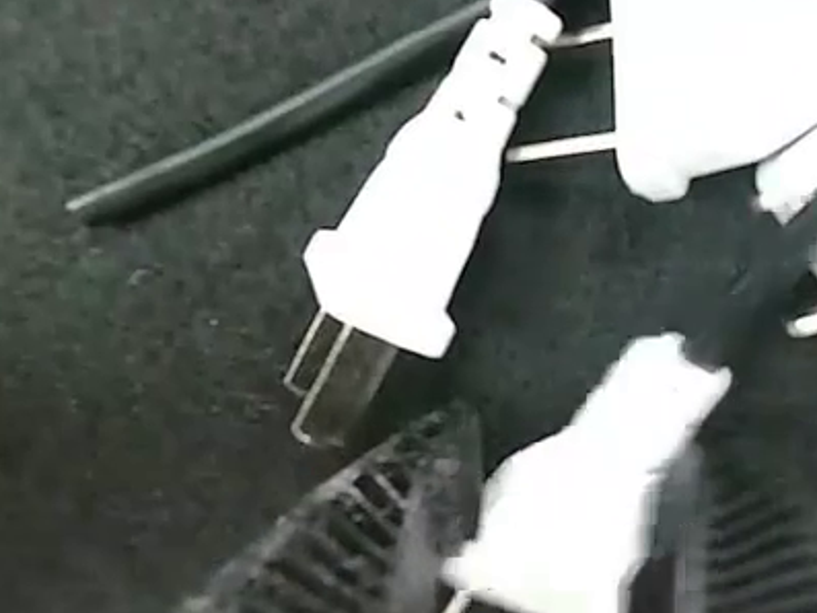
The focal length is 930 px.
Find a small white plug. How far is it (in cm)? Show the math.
Location: (564, 535)
Endpoints: (503, 461), (653, 529)
Size in pixels = √((653 - 503)² + (529 - 461)²) = 165 px
Actual size ≈ 2.0 cm
Depth = focal length · actual size / size in pixels = 930 · 2.0 / 165 = 11.3 cm
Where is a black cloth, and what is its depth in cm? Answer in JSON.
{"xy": [103, 1], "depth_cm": 10.6}
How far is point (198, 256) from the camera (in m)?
0.11
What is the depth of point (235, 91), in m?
0.11
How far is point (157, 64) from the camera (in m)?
0.11
